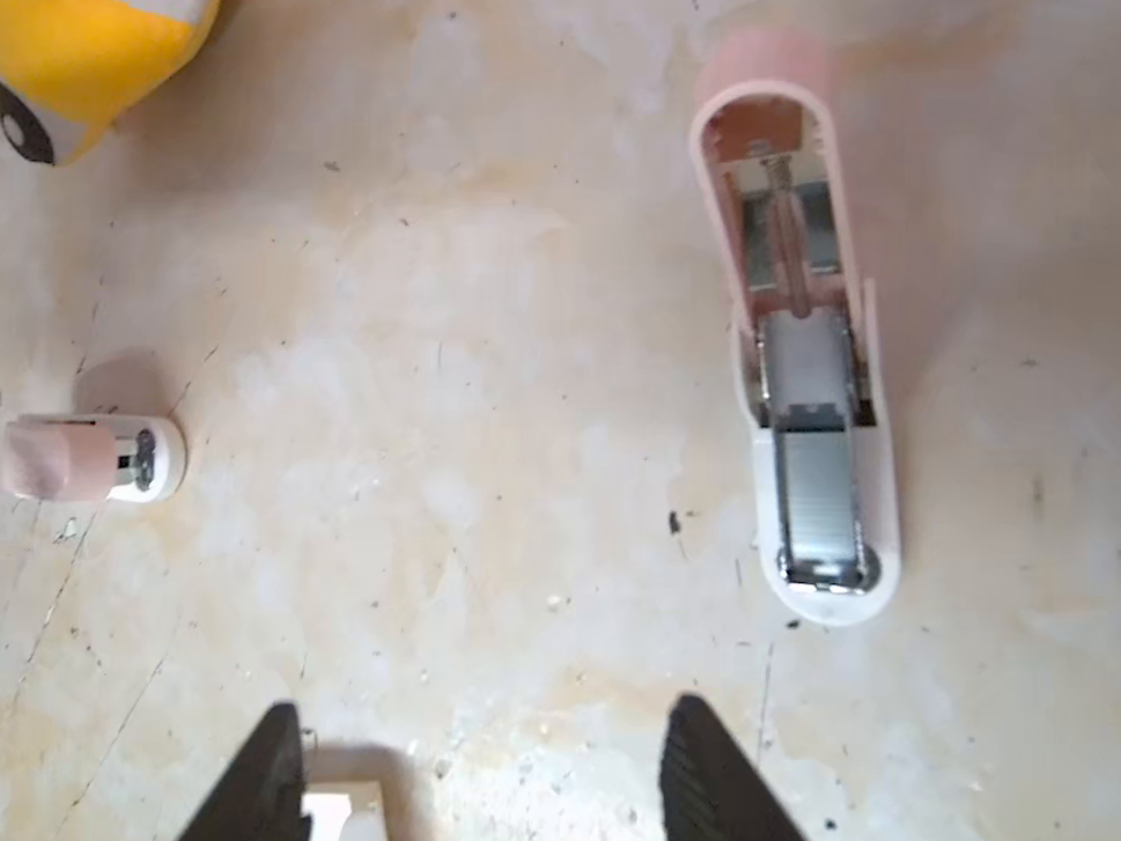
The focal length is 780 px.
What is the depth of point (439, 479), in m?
0.220
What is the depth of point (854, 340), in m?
0.152
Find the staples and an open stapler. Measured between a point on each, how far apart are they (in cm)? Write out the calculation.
Staples: pixel (817, 493), depth ~ 15.7 cm
Open stapler: pixel (811, 354), depth ~ 15.7 cm
Offset across the image ~ 2.6 cm
Depth offset = 15.7 - 15.7 = 0.0 cm
Distance = sqrt(offset across the image**2 + depth offset**2) = sqrt(2.6**2 + 0.0**2) = 2.6 cm
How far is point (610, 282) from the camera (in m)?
0.200
